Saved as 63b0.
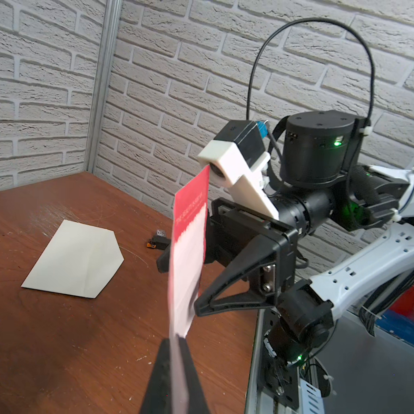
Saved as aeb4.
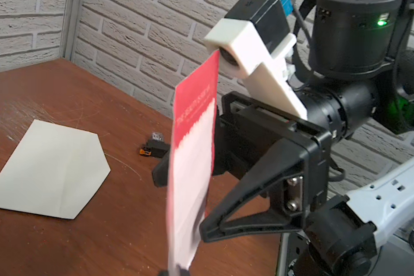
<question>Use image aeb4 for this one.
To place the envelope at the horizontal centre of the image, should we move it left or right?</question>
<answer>Right.</answer>
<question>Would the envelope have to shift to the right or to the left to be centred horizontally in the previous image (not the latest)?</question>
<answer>Right.</answer>
